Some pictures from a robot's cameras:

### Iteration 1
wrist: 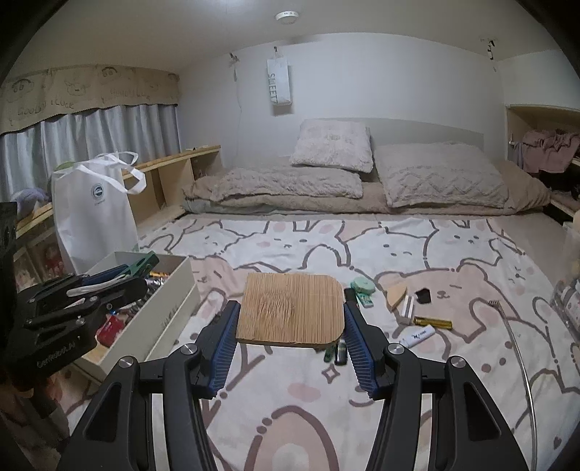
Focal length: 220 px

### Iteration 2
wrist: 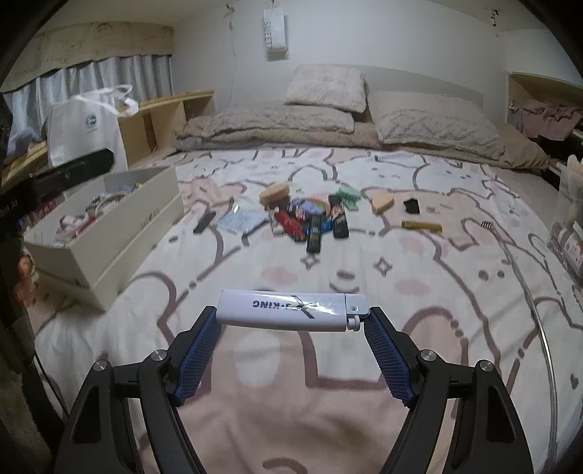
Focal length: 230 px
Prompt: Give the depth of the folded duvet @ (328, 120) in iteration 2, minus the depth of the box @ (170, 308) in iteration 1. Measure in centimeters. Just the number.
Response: 45.3

